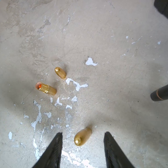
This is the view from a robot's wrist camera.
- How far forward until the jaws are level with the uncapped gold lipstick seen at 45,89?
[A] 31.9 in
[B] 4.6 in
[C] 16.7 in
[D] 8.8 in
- [B]
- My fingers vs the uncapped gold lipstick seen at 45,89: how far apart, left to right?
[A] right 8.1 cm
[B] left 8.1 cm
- [B]
